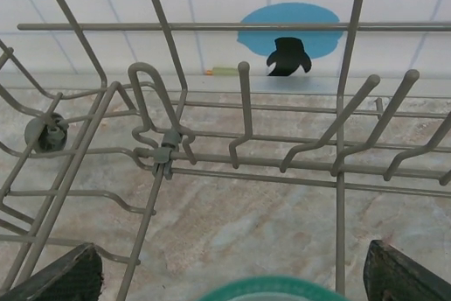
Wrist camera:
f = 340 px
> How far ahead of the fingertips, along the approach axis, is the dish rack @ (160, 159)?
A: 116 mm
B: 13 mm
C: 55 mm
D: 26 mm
A
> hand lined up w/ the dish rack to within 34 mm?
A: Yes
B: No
B
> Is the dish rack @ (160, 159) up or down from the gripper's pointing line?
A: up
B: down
B
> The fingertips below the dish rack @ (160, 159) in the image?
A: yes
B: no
A
